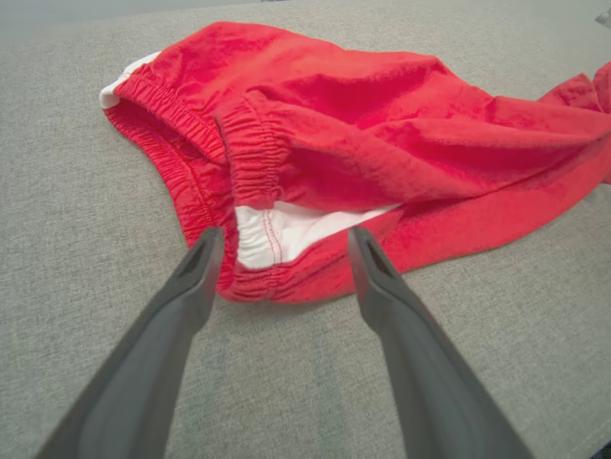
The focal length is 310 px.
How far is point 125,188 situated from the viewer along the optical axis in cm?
17.4

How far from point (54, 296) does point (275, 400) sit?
11.7cm

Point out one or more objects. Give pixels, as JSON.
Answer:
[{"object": "garment", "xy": [379, 127]}]

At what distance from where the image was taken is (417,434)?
62mm

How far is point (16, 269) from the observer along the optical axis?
141 millimetres

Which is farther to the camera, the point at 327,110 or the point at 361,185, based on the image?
the point at 327,110

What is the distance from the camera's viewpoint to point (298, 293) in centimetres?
14.1

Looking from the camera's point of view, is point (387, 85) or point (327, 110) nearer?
point (327, 110)

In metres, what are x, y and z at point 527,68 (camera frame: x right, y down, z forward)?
(0.224, -0.163, 0.321)

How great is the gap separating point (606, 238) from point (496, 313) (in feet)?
0.376

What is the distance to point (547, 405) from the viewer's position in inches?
6.62

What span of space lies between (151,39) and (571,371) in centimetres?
39.0

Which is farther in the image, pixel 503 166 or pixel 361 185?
pixel 503 166

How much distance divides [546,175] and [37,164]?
31.9 cm

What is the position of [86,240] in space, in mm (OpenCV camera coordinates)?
(-116, 6, 154)

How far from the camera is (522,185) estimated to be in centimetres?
20.5

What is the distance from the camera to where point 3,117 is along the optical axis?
0.190 meters

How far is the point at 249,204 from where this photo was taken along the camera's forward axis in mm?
111
